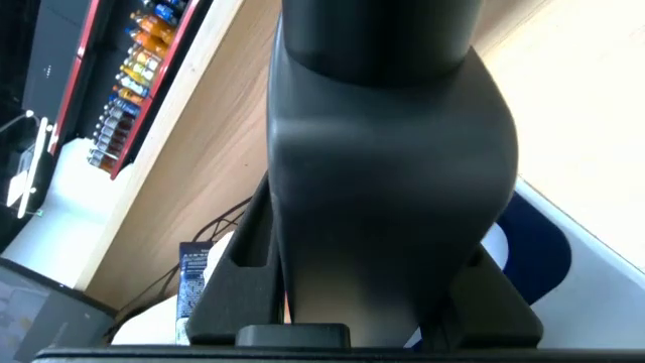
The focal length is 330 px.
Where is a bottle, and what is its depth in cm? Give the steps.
Pixel: (144, 39)
Edges: (126, 28), (166, 51)
Size in the image = √((166 − 126)² + (51 − 28)²) = 46 px
Real size ≈ 22.8 cm
Distance from the camera = focal length × real size / size in the image = 330 × 22.8 / 46 = 163.6 cm
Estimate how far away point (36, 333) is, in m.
0.555
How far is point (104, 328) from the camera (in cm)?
55.5
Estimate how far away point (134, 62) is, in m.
1.752
